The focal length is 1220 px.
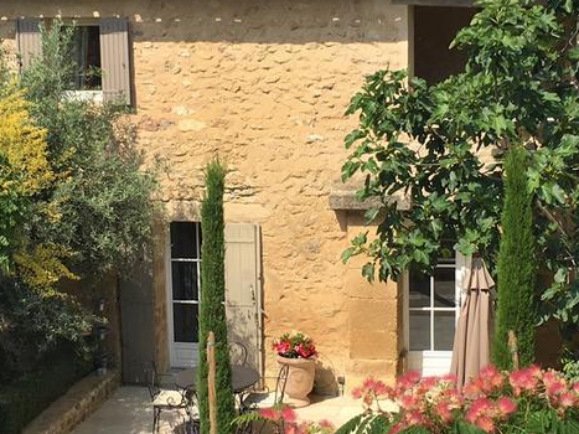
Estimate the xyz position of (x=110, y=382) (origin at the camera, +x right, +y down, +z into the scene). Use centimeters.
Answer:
(-211, 196, 1442)

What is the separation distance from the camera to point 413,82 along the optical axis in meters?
12.0

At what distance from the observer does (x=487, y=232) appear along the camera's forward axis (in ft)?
38.0

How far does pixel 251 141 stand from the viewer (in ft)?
45.0

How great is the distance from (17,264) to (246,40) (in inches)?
140

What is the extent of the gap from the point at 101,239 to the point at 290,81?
8.86 feet

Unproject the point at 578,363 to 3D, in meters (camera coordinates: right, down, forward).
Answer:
(2.81, 1.43, 11.74)

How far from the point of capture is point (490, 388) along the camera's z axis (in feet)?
16.2

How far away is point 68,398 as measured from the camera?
13.5 m

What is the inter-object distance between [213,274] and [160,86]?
299 centimetres

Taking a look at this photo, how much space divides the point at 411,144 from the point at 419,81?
1553 mm

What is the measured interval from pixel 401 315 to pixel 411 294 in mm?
360

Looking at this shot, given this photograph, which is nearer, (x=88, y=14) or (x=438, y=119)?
(x=438, y=119)

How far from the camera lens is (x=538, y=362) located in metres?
12.9

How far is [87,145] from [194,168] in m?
1.29

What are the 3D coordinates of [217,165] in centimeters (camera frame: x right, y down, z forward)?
(-71, -51, 1215)

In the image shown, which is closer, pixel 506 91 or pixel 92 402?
pixel 506 91

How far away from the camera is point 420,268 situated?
1202 centimetres

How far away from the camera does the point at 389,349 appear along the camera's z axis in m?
13.6

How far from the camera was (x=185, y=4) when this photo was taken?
13569mm
